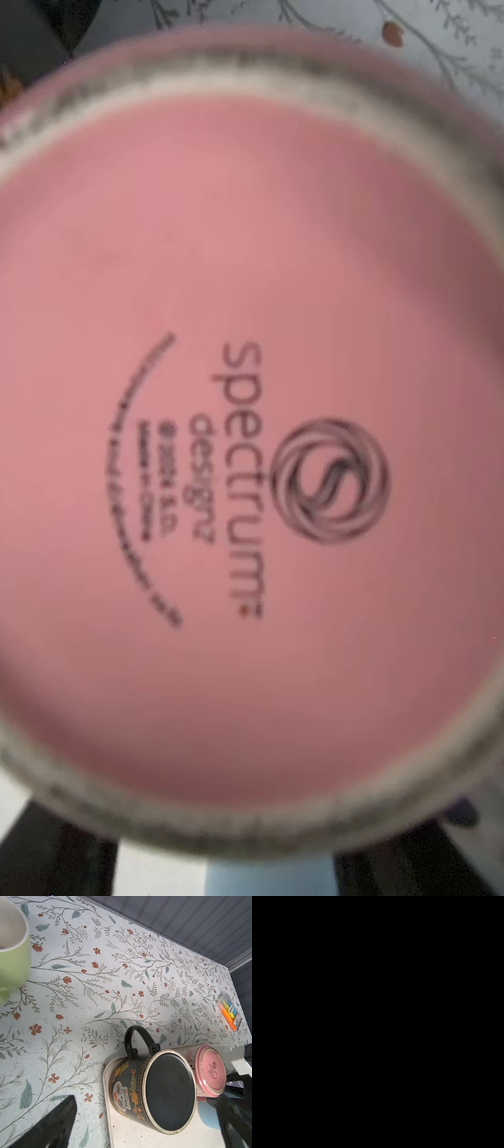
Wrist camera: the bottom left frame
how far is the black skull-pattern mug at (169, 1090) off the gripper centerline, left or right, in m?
Right by 0.034 m
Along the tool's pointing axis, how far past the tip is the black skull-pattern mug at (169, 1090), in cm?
About 7.4 cm
